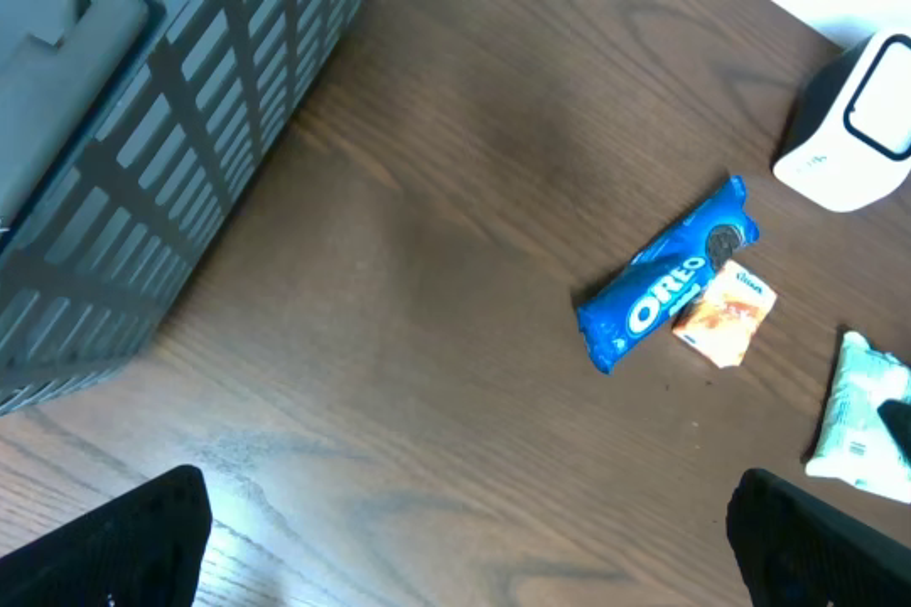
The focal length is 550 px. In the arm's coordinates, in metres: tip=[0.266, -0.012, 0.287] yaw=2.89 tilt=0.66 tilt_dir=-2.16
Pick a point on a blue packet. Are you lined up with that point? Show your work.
Blue packet: at (670, 272)
Spot straight below the gripper: (355, 418)
Gap right in the picture: about 0.225 m
Gap up in the picture: about 0.109 m
Picture right, in the arm's axes = (cos(yaw), sin(yaw)) = (cos(2.89), sin(2.89)) = (-0.969, 0.249)
Picture up, in the arm's axes = (-sin(yaw), cos(yaw)) = (-0.249, -0.969)
Move = gap right * picture right + gap up * picture up = 0.225 * (-0.969, 0.249) + 0.109 * (-0.249, -0.969) = (-0.245, -0.050) m
Target = tip + move = (0.266, -0.012) + (-0.245, -0.050) = (0.021, -0.062) m
Length of the move = sqrt((-0.245)^2 + (-0.050)^2) = 0.250 m
Lined up (within 0.02 m)? 0.250 >= 0.02, so no
